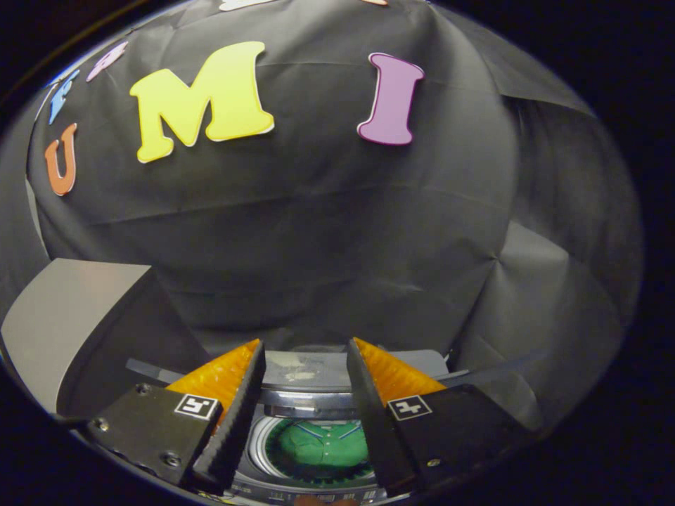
[INFO] the point at column 359, row 228 camera depth: 60.9 cm
[INFO] camera proximity the point at column 313, row 308 vs the point at column 238, row 232: the point at column 238, row 232
[INFO] greater camera distance (the point at column 143, row 333, the point at column 365, row 282): the point at column 365, row 282
[INFO] estimated depth of the point at column 389, row 284: 73.7 cm
